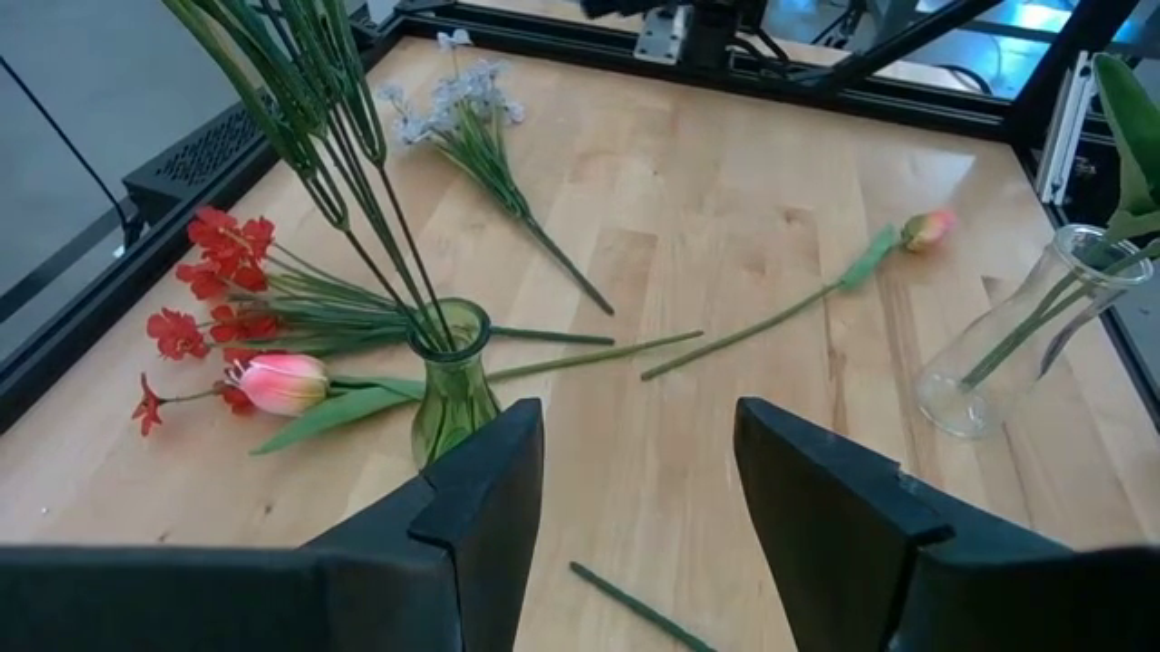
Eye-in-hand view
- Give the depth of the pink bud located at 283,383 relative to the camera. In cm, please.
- 33.7 cm
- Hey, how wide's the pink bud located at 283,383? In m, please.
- 0.034 m
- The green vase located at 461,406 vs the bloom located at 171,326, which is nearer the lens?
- the green vase
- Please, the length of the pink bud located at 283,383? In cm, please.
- 4.8 cm
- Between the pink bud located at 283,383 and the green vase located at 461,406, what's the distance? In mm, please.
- 126 mm
